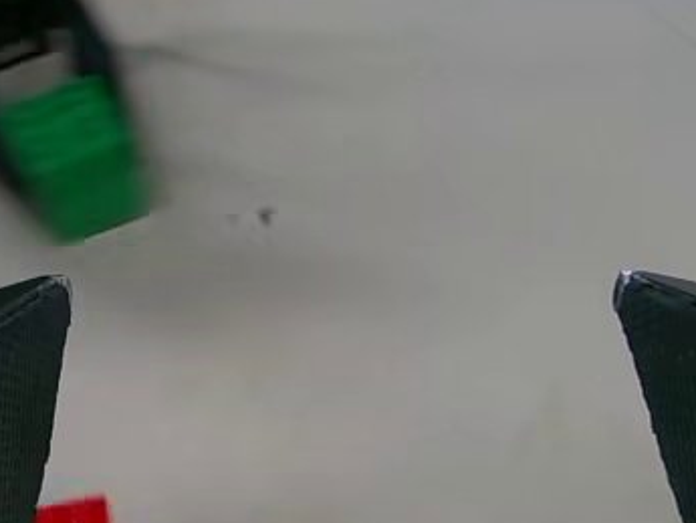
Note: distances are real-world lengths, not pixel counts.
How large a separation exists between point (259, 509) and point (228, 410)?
29 mm

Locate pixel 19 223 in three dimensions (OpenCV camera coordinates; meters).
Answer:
(-0.108, -0.012, 0.251)

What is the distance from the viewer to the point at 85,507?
15.4 cm

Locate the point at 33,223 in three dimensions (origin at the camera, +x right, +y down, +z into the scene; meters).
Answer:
(-0.103, -0.013, 0.252)

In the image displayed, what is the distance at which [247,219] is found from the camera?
10.36 inches

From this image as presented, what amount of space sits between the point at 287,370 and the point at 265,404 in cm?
1.3

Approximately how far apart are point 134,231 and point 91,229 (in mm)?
14

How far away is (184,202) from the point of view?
26.5 cm

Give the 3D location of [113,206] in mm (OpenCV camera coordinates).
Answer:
(-75, -17, 249)

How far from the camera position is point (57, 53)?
308 millimetres

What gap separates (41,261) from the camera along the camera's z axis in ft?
0.793

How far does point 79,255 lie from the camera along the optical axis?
0.802 feet

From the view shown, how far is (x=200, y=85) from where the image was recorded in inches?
12.18

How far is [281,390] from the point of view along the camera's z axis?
0.218m

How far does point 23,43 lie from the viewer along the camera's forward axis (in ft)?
0.901
